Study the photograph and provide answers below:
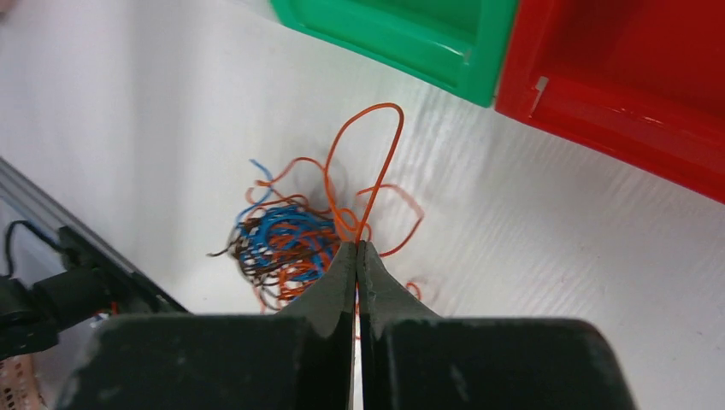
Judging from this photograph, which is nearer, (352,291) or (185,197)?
(352,291)

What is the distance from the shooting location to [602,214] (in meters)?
0.17

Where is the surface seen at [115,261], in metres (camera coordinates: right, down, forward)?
(-0.291, 0.066, 0.436)

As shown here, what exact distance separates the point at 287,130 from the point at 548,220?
17.1 cm

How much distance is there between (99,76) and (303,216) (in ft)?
0.92

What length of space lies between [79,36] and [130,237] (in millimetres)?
205

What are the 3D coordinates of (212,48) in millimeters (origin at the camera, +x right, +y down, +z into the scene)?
(-108, -115, 267)

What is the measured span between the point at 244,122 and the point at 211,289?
6.87 inches

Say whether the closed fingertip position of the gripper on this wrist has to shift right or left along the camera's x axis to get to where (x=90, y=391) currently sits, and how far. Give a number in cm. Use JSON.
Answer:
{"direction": "left", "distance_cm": 2.1}

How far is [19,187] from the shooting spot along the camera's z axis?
1.725 feet

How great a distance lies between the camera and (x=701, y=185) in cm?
12.5

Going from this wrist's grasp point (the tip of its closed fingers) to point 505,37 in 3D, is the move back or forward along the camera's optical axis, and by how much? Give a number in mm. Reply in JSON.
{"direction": "back", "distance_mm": 30}

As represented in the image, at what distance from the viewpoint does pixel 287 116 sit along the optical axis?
251 mm

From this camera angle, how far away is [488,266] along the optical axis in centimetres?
20.9

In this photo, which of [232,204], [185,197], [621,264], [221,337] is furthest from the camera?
[185,197]

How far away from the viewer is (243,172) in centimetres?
28.8

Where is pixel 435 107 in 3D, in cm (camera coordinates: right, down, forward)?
(4.1, -5.4, 20.0)

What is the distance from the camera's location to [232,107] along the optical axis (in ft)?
0.90

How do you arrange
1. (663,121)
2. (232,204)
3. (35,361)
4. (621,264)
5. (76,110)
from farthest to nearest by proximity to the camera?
1. (35,361)
2. (76,110)
3. (232,204)
4. (621,264)
5. (663,121)

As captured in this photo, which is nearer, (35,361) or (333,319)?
(333,319)

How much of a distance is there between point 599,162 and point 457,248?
84 mm

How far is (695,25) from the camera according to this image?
0.458 feet

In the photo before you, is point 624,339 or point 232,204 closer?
point 624,339

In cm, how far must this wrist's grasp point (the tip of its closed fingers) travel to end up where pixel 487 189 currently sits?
8.9

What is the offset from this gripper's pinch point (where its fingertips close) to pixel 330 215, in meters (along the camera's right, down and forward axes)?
(-0.019, -0.010, 0.105)

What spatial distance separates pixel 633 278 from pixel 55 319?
50.8 cm

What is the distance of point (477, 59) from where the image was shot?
0.14m
